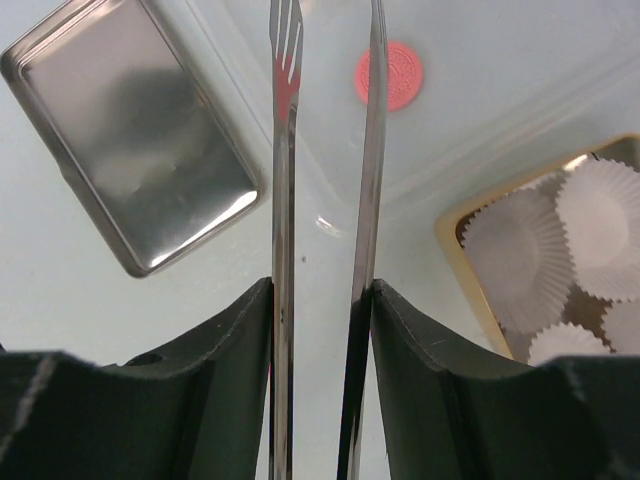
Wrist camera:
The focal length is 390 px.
how far away is the pink cookie at (403, 76) from the spot at (259, 70)
Answer in centimeters. Number only.
10.0
Now determine: the spot at (142, 327) or the spot at (518, 355), which is farther from the camera?
spot at (142, 327)
How far back from the lens is the spot at (46, 333)? Answer in centimeters. Number only.
30.6
I'd like the distance from the camera to the pink cookie at (403, 76). Answer in centimeters. Number only.
25.8
Please tell me the depth of the spot at (417, 175) as seen from the camera. Answer in centimeters. Number only.
26.7
How much distance separates the camera from the spot at (259, 70)? Answer in centimeters. Number only.
27.3
